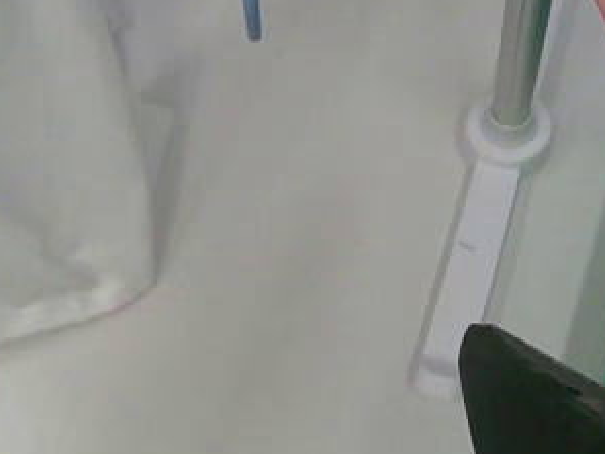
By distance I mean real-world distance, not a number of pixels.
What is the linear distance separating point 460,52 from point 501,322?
0.205 meters

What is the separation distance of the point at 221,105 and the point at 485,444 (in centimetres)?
48.4

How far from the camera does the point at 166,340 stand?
52.9 centimetres

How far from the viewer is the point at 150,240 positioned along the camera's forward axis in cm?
53.5

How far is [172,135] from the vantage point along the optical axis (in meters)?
0.590

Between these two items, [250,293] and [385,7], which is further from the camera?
[385,7]

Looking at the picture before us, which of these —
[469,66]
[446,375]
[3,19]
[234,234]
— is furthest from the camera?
[469,66]

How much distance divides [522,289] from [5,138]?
0.331 m

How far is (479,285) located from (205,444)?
0.198 metres

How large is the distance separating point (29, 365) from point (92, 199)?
0.127 metres

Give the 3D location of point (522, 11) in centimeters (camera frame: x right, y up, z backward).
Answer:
(11.2, 11.1, -42.2)

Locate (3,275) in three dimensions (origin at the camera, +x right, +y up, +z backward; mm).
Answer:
(-193, -31, -502)

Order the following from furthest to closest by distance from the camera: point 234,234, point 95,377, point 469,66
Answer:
1. point 469,66
2. point 234,234
3. point 95,377

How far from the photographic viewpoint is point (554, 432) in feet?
0.362

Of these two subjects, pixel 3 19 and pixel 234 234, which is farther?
pixel 234 234

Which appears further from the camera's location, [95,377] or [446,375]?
[95,377]

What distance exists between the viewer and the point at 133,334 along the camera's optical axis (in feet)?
1.745

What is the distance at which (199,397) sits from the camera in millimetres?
512

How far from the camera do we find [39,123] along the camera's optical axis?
449mm

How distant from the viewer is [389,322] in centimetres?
52.2

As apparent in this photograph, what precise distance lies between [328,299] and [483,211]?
0.115 m

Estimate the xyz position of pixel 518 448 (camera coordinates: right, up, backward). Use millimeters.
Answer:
(32, -34, -124)

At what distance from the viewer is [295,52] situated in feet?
2.003
